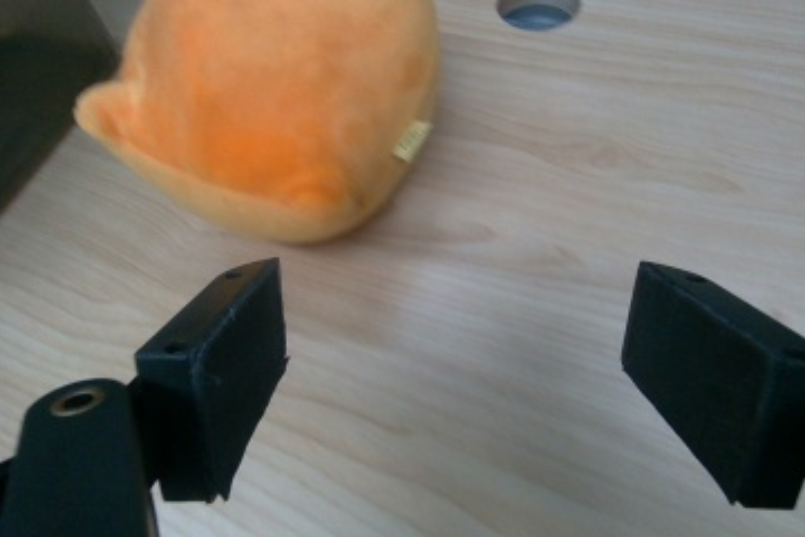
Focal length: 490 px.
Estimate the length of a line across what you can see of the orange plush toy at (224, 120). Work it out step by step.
Physical size ≈ 13.7 cm
Edges: (79, 120), (430, 120)
Apparent size = 430 - 79 = 351 px
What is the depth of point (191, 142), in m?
0.177
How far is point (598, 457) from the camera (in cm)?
17.4
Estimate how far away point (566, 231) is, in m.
0.218
